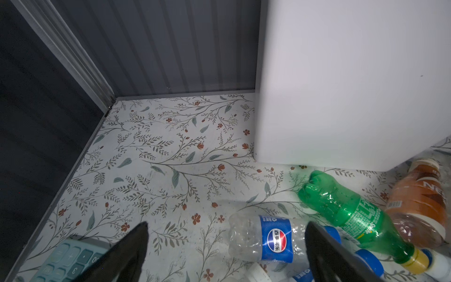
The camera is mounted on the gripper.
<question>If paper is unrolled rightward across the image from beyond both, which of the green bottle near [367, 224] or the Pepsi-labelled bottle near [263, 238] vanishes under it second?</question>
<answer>The green bottle.</answer>
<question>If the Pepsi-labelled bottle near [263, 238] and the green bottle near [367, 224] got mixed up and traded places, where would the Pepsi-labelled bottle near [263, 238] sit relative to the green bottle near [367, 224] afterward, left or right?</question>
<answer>Right.</answer>
